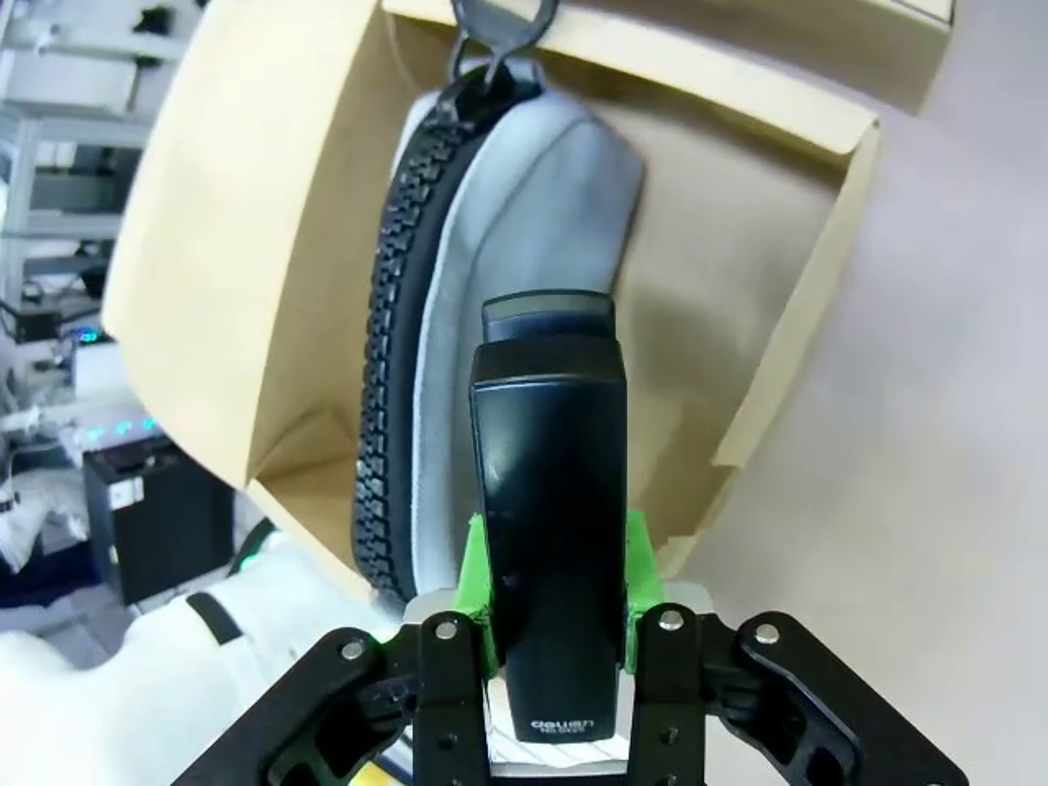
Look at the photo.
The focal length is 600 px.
Prompt: The soft grey case and the box: which of them is farther from the lens? Answer in a sentence.
Response: The soft grey case is further.

Prompt: Could you tell me the width of the stapler (cm)? Answer in a sentence.
Response: That'd be about 2.6 cm.

Prompt: Say the depth of the stapler. Answer in cm. Answer in a sentence.
Response: The camera is 10.5 cm from the stapler.

